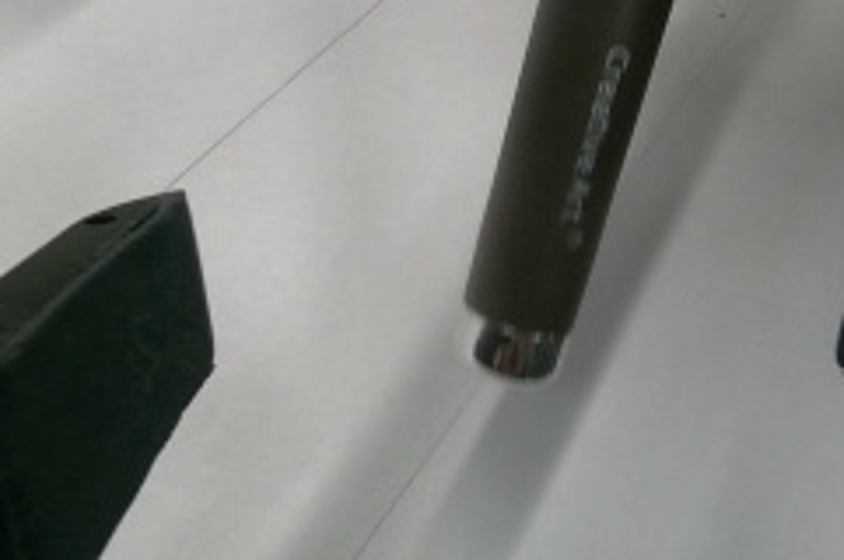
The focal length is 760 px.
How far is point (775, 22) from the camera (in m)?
0.261
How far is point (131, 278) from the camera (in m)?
0.084
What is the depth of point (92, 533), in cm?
7.8
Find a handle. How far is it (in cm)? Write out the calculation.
Pixel: (572, 131)
Edges: (512, 103), (629, 139)
Size in pixels = sqrt((629 - 512)^2 + (139 - 103)^2) = 122 px
Real size ≈ 1.7 cm
Distance = focal length * real size / size in pixels = 760 * 1.7 / 122 = 10.6 cm
